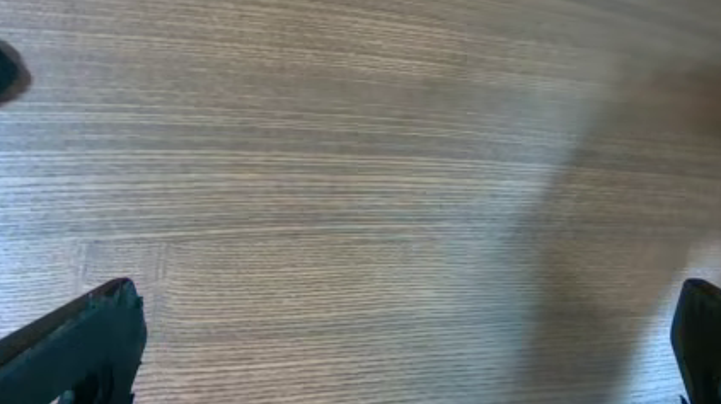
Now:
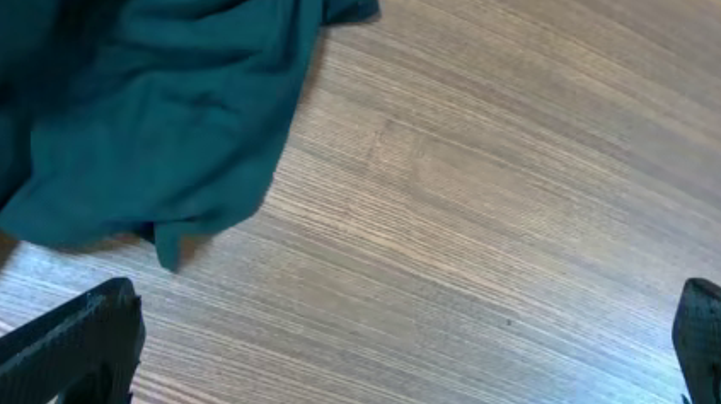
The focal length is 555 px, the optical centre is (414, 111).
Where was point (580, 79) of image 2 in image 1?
[373, 64]
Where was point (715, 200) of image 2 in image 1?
[584, 158]
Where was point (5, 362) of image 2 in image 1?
on the gripper
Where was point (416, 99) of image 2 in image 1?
[130, 191]
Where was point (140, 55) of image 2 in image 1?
out of view
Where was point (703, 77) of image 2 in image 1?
[531, 3]
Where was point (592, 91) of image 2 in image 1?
[394, 75]
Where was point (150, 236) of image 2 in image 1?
out of view
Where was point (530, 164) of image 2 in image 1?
[335, 214]
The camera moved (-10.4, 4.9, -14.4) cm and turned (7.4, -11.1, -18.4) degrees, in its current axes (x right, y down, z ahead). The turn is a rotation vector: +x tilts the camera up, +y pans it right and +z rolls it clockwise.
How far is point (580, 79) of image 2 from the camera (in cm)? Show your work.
Match in image 1: (373, 64)
Lens distortion: small
Corrected for the turn = (373, 64) rotated by (-7.4, 11.1, 18.4) degrees = (485, 141)
Shift in x = 485 - 580 = -95 px
Pixels from centre = 485 - 414 = 71 px
Depth = (focal length · move right - pixels from centre · move ahead) / shift = (555 · (-10.4) - 71 · (-14.4)) / (-95) = (-5772 - (-1022.4)) / (-95) = -4749.6 / (-95) = 50.0 cm
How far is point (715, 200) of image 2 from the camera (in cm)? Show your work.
Match in image 1: (584, 158)
Lens distortion: small
Corrected for the turn = (584, 158) rotated by (-7.4, 11.1, 18.4) degrees = (676, 313)
Shift in y = 313 - 200 = 113 px
Pixels from centre = 313 - 111 = 202 px
Depth = (focal length · move down - pixels from centre · move ahead) / shift = (555 · 4.9 - 202 · (-14.4)) / 113 = (2719.5 - (-2908.8)) / 113 = 5628.3 / 113 = 49.8 cm
